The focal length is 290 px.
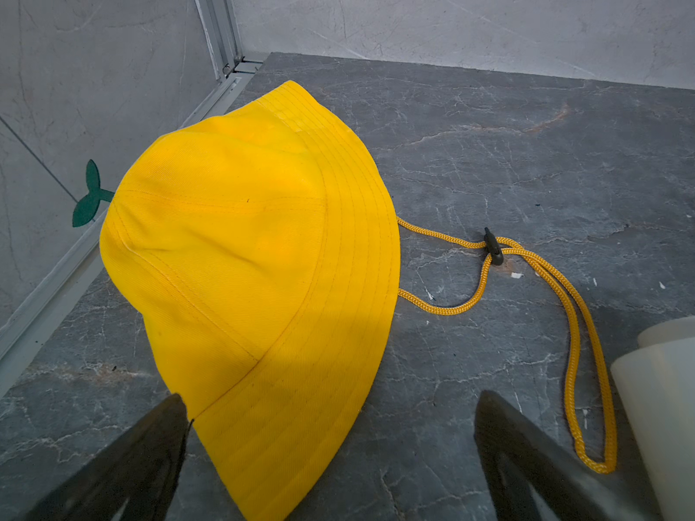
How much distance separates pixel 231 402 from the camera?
5.18 inches

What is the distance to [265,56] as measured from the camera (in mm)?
390

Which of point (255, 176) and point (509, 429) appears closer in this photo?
point (509, 429)

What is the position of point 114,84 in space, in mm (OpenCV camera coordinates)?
(-221, -156, 256)

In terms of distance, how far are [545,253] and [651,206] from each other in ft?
0.336

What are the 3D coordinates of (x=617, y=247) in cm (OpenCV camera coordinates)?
(18.0, -0.9, 20.6)

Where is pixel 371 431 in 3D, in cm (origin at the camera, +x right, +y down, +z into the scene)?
(1.1, 7.5, 14.2)

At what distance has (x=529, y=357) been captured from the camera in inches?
6.45

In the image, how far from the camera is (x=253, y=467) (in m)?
0.123

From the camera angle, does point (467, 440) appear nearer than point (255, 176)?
Yes

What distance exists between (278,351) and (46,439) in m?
0.117

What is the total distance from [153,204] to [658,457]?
0.885 ft

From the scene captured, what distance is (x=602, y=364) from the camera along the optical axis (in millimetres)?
163

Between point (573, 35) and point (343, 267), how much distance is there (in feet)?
1.269

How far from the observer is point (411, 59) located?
374 mm

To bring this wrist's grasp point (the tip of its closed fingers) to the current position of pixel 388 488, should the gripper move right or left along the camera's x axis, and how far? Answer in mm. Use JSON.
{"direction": "right", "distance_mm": 23}

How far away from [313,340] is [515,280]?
0.131 metres

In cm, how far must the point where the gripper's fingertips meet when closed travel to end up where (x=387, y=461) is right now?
5.9

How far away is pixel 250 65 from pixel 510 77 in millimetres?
328

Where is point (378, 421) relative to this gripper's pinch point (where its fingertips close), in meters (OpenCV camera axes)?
(0.020, 0.025, 0.047)

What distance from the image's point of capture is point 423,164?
24.8 centimetres

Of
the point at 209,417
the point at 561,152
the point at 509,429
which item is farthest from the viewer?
the point at 561,152

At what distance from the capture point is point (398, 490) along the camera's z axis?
131mm

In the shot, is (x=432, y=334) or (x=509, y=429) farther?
(x=432, y=334)

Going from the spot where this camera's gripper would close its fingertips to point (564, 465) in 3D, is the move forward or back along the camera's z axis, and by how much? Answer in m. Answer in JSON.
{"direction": "back", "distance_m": 0.027}

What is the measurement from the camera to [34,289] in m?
0.203

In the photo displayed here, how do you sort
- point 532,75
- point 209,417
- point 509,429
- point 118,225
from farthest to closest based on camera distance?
point 532,75
point 118,225
point 209,417
point 509,429
